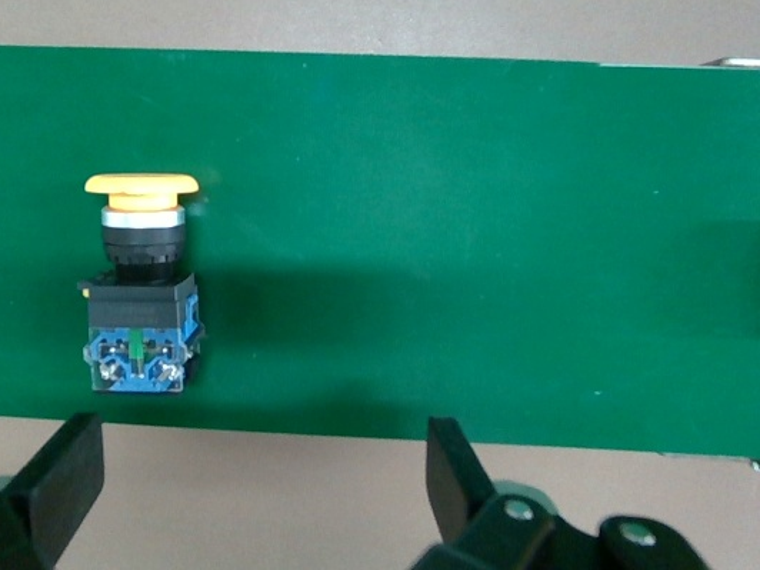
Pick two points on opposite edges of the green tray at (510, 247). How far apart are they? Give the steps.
True span ~ 14.6 cm
Edge pixels: (295, 432), (310, 55)
Span in pixels = sqrt((310 - 295)**2 + (432 - 55)**2) = 377 px
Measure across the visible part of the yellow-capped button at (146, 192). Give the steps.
True span ~ 3.1 cm
Edge pixels: (95, 192), (185, 192)
Span in pixels = 185 - 95 = 90 px
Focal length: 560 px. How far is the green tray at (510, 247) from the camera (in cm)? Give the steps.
Distance from the camera = focal length * true span / span in pixels = 560 * 14.6 / 377 = 21.7 cm
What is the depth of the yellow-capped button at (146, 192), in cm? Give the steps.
Distance from the camera = focal length * true span / span in pixels = 560 * 3.1 / 90 = 19.3 cm
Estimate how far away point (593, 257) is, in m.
0.209
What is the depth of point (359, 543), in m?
0.301
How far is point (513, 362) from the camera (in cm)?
21.4
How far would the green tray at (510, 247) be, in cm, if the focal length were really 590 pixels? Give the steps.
Distance from the camera = focal length * true span / span in pixels = 590 * 14.6 / 377 = 22.8 cm
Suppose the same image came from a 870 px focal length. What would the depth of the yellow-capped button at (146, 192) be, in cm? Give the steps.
Distance from the camera = focal length * true span / span in pixels = 870 * 3.1 / 90 = 30.0 cm
